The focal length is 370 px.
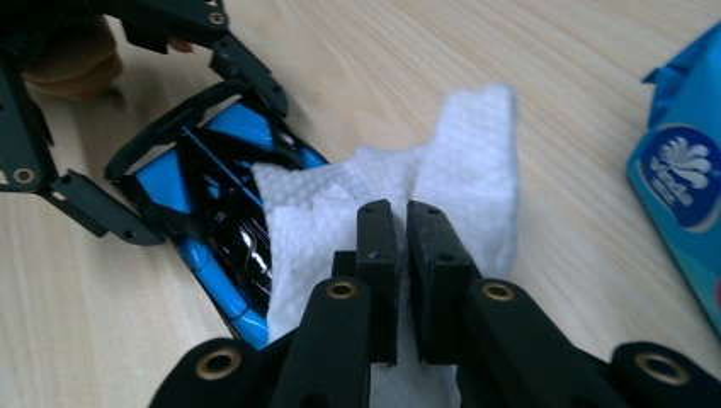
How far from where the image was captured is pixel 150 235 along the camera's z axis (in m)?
0.135

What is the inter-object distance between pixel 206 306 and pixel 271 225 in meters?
0.054

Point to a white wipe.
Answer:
[400,211]

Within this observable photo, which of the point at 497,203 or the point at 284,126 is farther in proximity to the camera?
the point at 284,126

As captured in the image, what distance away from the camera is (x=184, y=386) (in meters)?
0.050

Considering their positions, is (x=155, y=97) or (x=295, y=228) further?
(x=155, y=97)

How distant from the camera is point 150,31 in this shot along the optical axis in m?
0.155

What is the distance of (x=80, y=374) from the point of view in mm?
133

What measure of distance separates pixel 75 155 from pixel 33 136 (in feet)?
0.269

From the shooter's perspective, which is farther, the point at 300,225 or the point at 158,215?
the point at 158,215

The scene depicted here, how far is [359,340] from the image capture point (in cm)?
5.5

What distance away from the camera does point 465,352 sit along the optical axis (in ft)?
0.229

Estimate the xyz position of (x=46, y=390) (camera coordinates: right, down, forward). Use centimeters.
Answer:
(-11.2, 6.7, 13.2)

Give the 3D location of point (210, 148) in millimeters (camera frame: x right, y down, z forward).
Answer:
(-60, -22, 148)

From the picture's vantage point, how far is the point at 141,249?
158 millimetres

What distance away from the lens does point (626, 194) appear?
0.143m

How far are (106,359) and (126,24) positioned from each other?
5.26 inches

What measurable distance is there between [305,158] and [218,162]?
3.4cm
